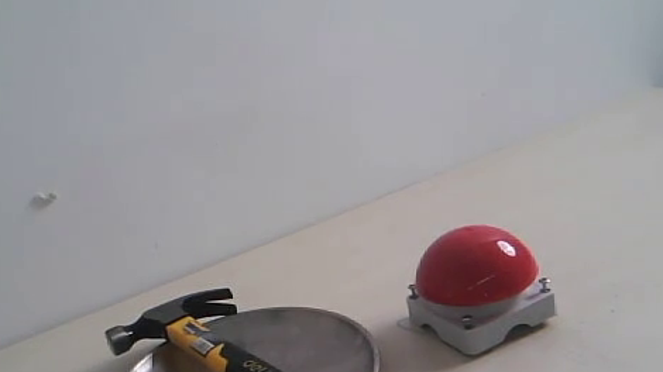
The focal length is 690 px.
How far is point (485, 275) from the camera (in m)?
0.501
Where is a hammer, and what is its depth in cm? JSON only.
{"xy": [172, 321], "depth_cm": 57.8}
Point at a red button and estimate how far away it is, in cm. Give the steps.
Pixel: (477, 265)
Edges: (418, 266), (538, 266)
Size in pixels = 538 - 418 = 120 px
True size: about 8.7 cm
Depth = focal length * true size / size in pixels = 690 * 8.7 / 120 = 50.0 cm
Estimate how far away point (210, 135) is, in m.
0.718
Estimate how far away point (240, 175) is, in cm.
75.1
